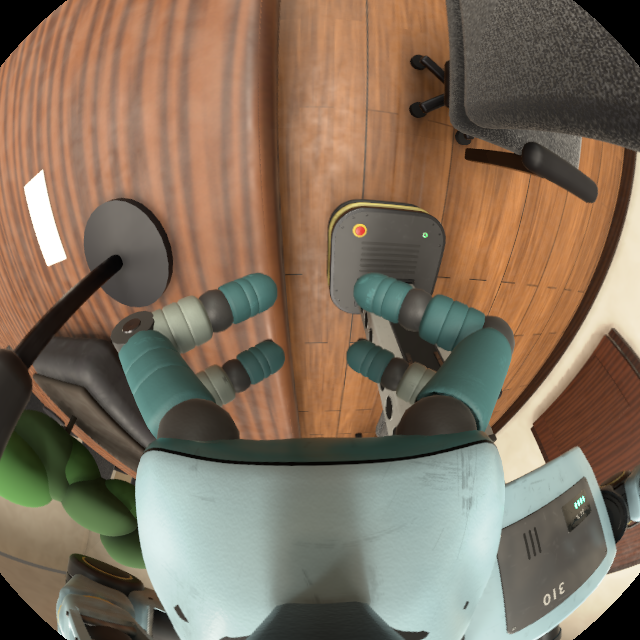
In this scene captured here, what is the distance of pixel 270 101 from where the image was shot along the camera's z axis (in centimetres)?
20.0

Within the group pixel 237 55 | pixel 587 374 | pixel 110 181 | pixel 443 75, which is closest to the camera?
pixel 237 55

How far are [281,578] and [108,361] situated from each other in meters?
0.539

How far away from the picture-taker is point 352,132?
762 millimetres

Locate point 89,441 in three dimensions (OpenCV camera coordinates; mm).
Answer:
(-1429, 754, 907)

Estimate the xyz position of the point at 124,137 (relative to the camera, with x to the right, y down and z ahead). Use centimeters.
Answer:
(-25.5, -23.8, 18.3)

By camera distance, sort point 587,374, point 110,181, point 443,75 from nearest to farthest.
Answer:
point 110,181 < point 443,75 < point 587,374

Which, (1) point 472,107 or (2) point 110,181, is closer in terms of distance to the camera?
(2) point 110,181

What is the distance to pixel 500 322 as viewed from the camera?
67 mm

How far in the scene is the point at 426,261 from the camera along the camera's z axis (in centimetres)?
85.5

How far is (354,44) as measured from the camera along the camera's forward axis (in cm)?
50.7

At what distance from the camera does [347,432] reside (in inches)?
84.69

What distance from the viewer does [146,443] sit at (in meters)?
0.457

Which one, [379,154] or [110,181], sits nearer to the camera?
[110,181]

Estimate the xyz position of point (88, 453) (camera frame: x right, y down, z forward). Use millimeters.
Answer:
(-582, 336, 353)

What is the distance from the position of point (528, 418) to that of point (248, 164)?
3.176 meters

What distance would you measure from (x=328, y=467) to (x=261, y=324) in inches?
14.12

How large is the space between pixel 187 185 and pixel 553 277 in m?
2.016

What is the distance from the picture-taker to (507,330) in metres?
0.064

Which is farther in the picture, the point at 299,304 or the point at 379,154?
the point at 299,304

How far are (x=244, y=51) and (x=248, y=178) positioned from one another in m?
0.166

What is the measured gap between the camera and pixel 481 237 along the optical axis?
1024 millimetres

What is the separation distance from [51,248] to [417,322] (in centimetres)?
58.3
